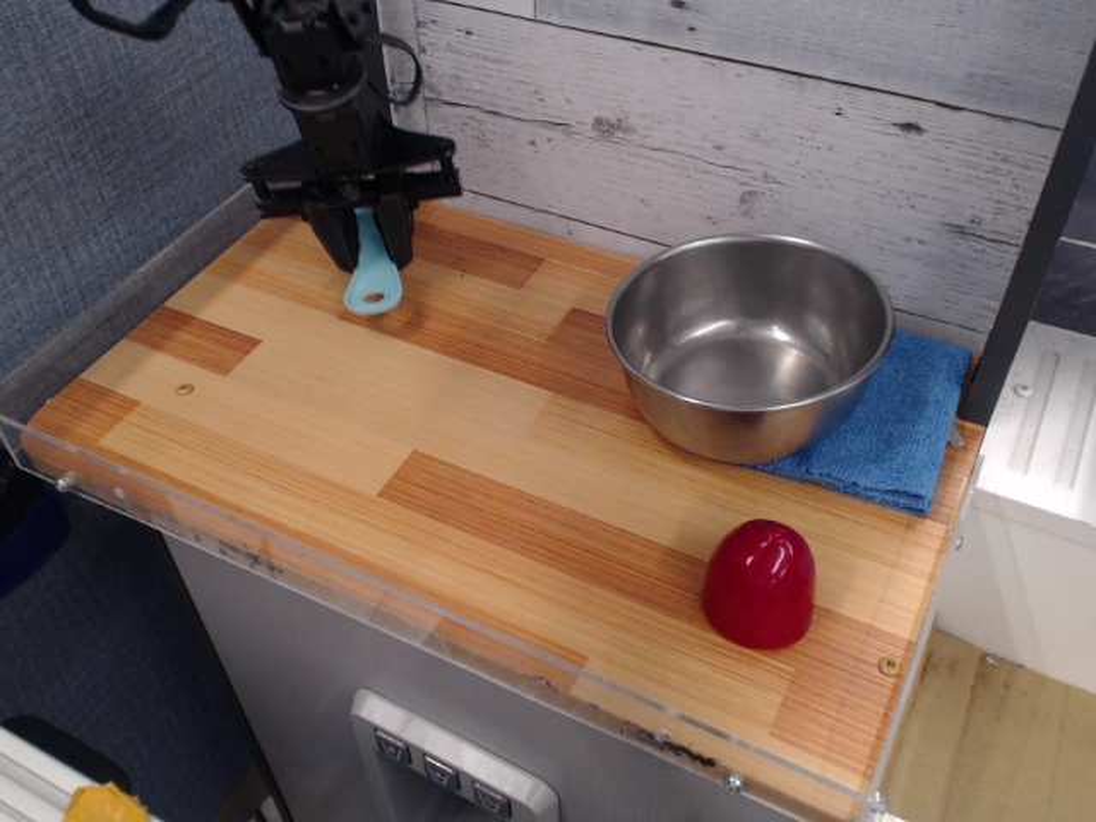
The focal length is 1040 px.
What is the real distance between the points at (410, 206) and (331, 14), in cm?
10.4
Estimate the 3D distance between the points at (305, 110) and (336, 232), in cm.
7.9
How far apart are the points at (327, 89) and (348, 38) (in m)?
0.023
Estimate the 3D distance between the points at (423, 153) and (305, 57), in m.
0.076
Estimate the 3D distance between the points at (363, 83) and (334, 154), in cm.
4.0
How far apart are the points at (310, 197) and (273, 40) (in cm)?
9.0
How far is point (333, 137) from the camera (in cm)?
47.2
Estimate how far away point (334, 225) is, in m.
0.513
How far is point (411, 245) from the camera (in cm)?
53.0
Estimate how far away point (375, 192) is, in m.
0.509
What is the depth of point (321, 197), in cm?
50.4
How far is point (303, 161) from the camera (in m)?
0.498
